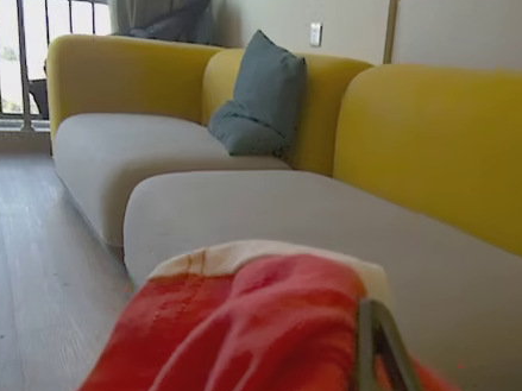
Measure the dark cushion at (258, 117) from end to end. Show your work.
Physical size ≈ 32.8 cm
Edge pixels: (241, 153), (291, 53)
Apparent size = √((291 − 241)² + (153 − 53)²) = 112 px
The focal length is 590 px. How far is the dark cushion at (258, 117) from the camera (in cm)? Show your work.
Depth = focal length × physical size / apparent size = 590 × 32.8 / 112 = 172.8 cm
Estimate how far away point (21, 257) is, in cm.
174.5
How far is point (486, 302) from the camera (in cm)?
80.0
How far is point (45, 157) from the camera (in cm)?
301.6
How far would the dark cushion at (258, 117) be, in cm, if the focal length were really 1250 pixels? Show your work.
Depth = focal length × physical size / apparent size = 1250 × 32.8 / 112 = 366.1 cm
